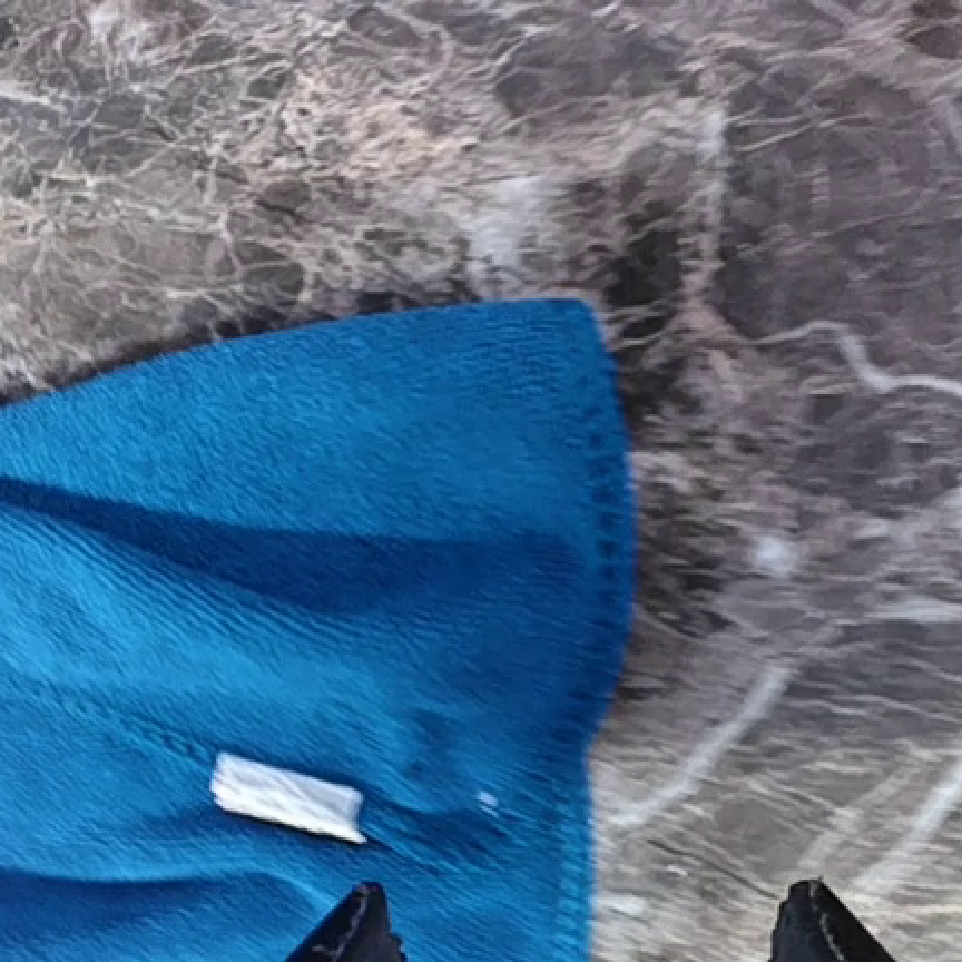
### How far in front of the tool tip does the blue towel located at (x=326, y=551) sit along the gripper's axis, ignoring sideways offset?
3.7 cm.

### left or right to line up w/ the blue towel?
Left.

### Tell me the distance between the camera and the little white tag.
11.2 cm.

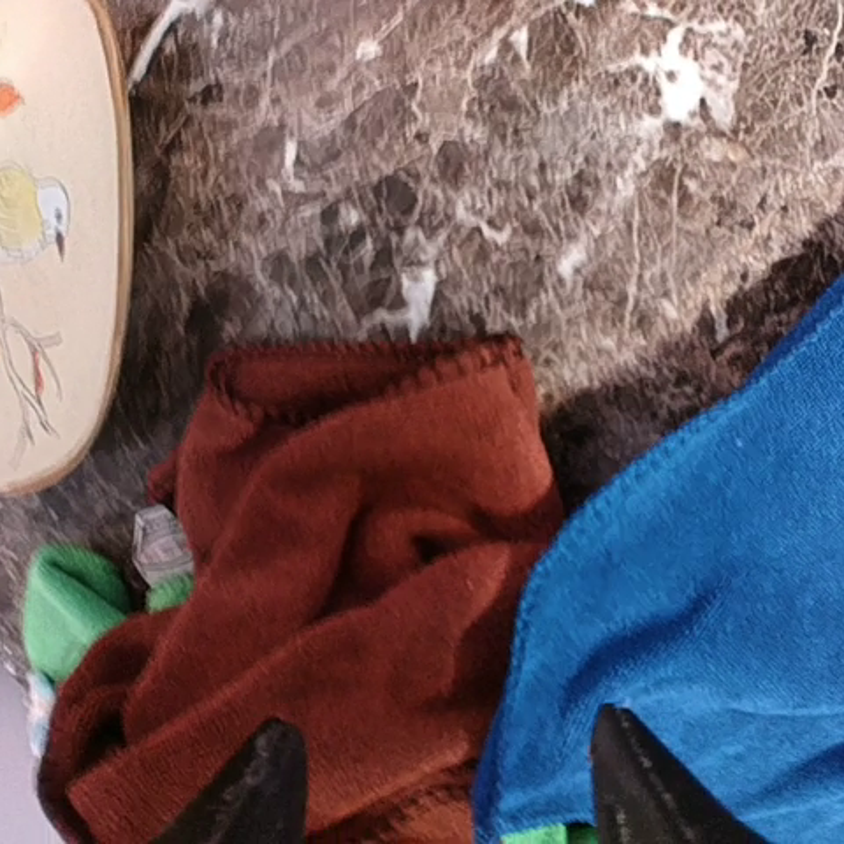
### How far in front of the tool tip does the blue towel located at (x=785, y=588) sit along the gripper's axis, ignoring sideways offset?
4.9 cm.

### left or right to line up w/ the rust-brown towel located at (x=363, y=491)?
Left.

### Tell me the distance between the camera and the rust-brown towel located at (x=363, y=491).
15.2 cm.

